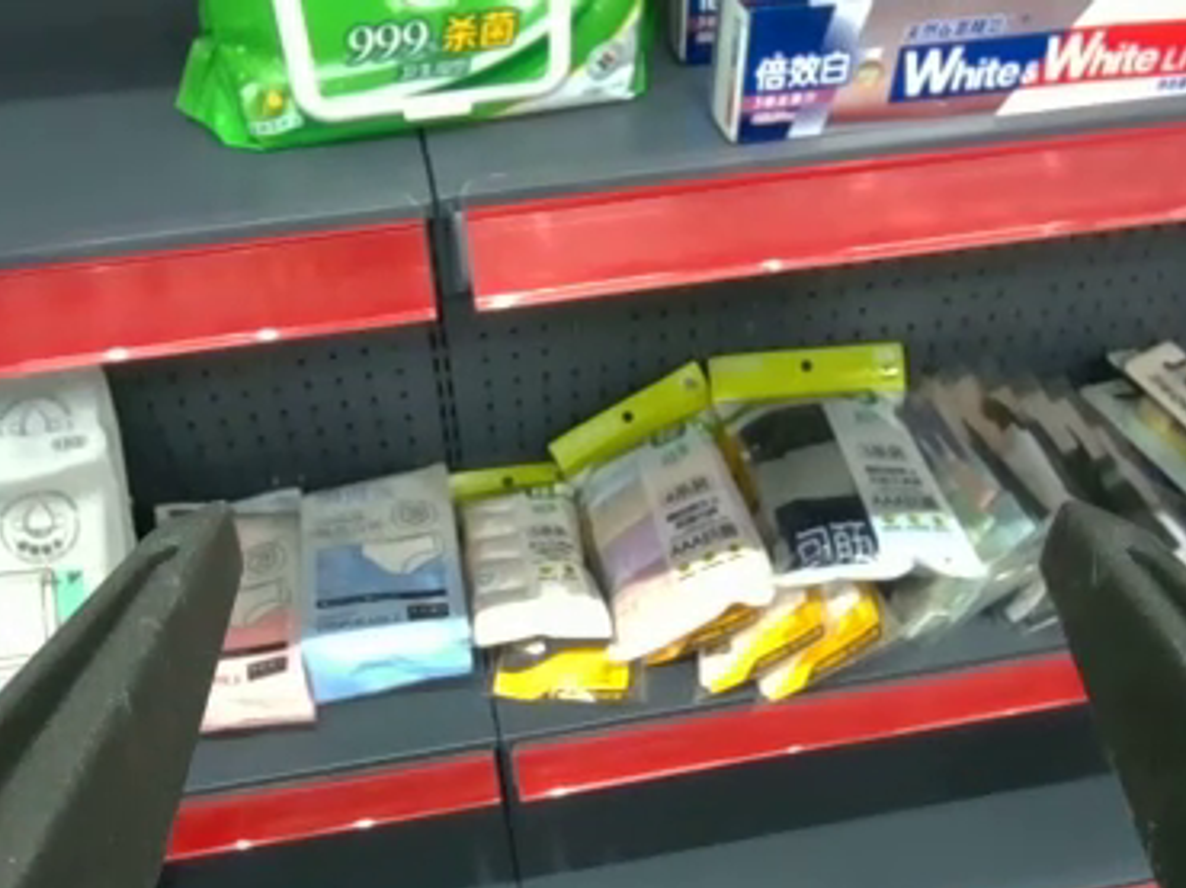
Can I get the width of the blue-and-white wipes pack at (383, 578)? 110 mm
When you look at this photo, can you tell me which of the two, the blue-and-white wipes pack at (383, 578) or the green wipes pack at (312, 68), is positioned farther away from the camera that took it? The blue-and-white wipes pack
